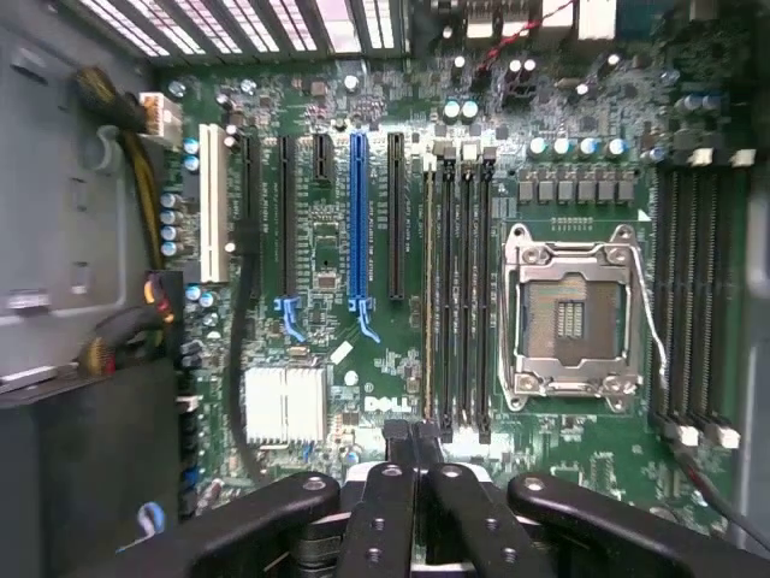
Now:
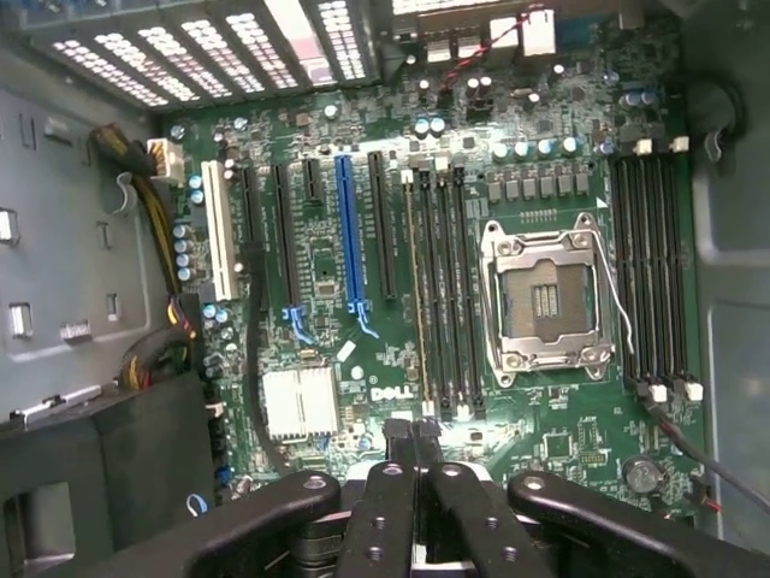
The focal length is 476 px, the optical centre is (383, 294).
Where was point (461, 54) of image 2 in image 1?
[505, 32]
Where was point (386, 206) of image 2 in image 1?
[403, 195]
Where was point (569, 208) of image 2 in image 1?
[607, 219]
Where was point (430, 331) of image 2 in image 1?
[437, 340]
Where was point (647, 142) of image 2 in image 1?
[707, 152]
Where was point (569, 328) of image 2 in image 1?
[593, 352]
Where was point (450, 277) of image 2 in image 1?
[466, 282]
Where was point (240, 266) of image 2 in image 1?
[231, 246]
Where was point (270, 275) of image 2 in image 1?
[264, 259]
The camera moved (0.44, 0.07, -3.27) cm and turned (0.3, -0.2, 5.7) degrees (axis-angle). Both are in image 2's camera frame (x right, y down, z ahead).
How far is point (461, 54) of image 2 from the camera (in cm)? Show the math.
Match in image 1: (505, 32)
Lens distortion: small
With the camera's turn undone = (505, 32) rotated by (-0.3, 0.2, -5.7) degrees = (480, 24)
Disparity in y = 24 - 54 = -30 px
Pixels from centre = 24 - 294 = -270 px
Depth = (focal length * move down - pixels from centre * move ahead) / disparity = (476 * 0.07 - (-270) * (-3.27)) / (-30) = (33.32 - 882.9) / (-30) = -849.58 / (-30) = 28.3 cm
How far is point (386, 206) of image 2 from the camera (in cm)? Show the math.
Match in image 1: (403, 195)
Lens distortion: small
With the camera's turn undone = (403, 195) rotated by (-0.3, 0.2, -5.7) degrees = (395, 196)
Disparity in y = 196 - 206 = -10 px
Pixels from centre = 196 - 294 = -98 px
Depth = (focal length * move down - pixels from centre * move ahead) / disparity = (476 * 0.07 - (-98) * (-3.27)) / (-10) = (33.32 - 320.46) / (-10) = -287.14 / (-10) = 28.7 cm
